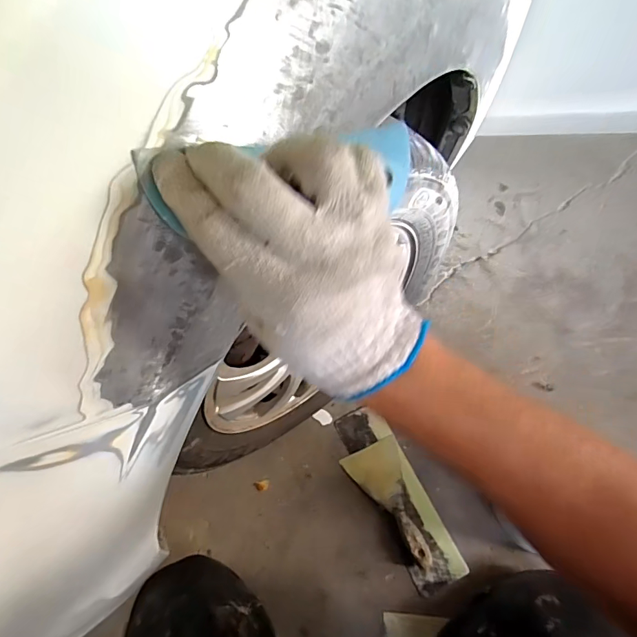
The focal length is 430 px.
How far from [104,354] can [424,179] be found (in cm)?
38.4

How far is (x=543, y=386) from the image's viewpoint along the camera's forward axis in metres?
0.827

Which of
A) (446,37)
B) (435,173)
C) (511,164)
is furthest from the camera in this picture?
(511,164)

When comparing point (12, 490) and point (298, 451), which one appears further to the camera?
point (298, 451)

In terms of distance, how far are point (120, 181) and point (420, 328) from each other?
161 mm

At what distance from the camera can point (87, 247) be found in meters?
0.191

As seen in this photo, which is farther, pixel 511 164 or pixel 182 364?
pixel 511 164

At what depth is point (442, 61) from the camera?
14.64 inches

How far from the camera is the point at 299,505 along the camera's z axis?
0.746 meters

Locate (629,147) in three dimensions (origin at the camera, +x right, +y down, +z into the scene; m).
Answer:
(0.814, -0.447, 1.136)

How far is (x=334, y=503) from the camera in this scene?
29.42 inches

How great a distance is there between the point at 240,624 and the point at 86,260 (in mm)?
452

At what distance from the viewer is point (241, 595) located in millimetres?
499

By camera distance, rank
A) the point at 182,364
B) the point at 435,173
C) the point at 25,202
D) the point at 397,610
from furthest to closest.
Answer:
the point at 397,610
the point at 435,173
the point at 182,364
the point at 25,202

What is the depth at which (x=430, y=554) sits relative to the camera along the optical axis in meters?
0.690

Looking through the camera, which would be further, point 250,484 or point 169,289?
point 250,484

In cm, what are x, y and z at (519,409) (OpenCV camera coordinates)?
(10.5, 4.7, 22.7)

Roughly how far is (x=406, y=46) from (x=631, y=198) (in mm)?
1073

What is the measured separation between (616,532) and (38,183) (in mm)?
299

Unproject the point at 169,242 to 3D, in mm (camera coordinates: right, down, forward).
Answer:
(-73, -37, 213)

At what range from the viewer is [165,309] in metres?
0.227

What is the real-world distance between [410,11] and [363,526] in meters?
0.707

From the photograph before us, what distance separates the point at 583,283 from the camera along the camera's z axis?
957 millimetres
